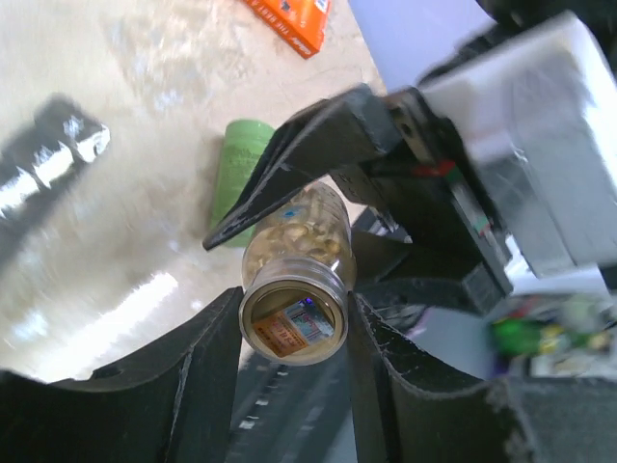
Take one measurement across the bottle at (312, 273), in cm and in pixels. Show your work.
Actual span ≈ 4.8 cm
Endpoints: (243, 269), (355, 276)
Span in the image = √((355 - 243)² + (276 - 269)²) = 112 px
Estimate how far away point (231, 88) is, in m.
0.375
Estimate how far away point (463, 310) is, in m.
0.150
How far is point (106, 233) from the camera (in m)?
0.273
